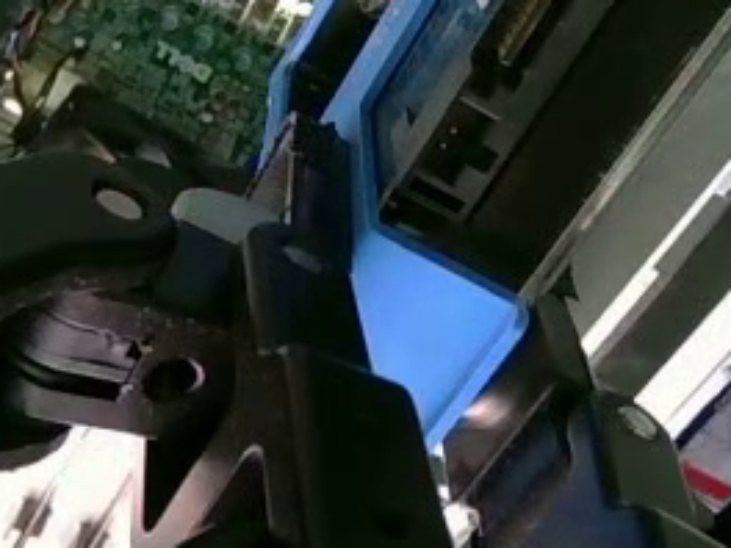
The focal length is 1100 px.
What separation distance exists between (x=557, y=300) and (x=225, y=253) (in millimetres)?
49

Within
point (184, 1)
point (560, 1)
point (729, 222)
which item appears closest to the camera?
point (560, 1)

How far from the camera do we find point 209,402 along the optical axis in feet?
0.362

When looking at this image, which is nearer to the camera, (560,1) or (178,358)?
(178,358)

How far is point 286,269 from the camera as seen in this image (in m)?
0.112

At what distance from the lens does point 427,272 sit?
0.440 feet

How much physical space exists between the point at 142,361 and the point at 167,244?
0.46 inches

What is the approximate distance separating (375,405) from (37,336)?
0.032m

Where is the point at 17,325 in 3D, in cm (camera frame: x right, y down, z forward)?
(-3.2, 0.5, 10.0)

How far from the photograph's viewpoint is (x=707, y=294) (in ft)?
1.169

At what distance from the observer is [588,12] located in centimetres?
13.1

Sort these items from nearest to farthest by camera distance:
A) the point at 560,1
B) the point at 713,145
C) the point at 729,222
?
the point at 560,1, the point at 729,222, the point at 713,145

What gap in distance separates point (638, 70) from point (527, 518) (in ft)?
0.181

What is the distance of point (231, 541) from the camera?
0.083 metres

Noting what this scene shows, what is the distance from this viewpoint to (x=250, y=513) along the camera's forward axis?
0.299 feet

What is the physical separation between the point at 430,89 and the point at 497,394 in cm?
4.0

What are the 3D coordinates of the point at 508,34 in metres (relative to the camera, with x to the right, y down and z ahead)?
(0.017, -0.029, 0.133)

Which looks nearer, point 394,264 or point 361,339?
point 361,339

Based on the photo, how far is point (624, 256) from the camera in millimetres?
388

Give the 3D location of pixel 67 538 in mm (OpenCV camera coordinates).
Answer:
(-173, 153, 628)

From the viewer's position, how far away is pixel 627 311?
36.6 cm

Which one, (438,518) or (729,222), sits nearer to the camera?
(438,518)

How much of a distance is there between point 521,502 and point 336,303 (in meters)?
0.036
